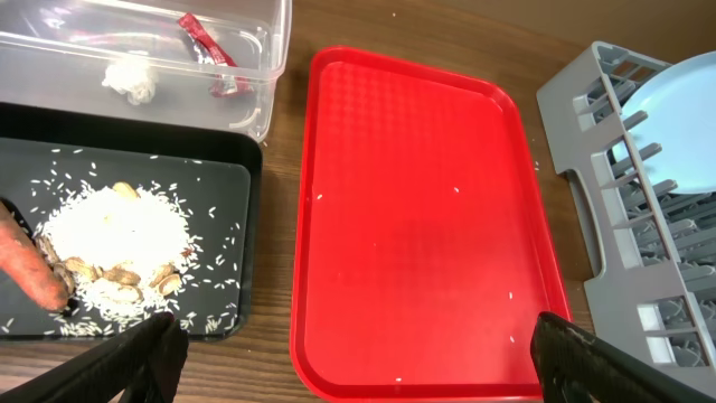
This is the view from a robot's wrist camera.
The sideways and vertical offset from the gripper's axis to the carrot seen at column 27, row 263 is 24.3 cm left and 8.4 cm down.
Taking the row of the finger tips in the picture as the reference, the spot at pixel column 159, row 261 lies above it.
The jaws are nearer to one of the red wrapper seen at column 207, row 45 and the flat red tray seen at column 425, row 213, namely the flat red tray.
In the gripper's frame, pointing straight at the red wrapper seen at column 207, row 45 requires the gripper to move up.
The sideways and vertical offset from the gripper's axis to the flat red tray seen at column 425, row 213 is 7.5 cm right and 11.7 cm down.
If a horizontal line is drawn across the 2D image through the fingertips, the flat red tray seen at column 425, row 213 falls above it.
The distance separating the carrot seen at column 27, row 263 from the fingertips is 29.6 cm.
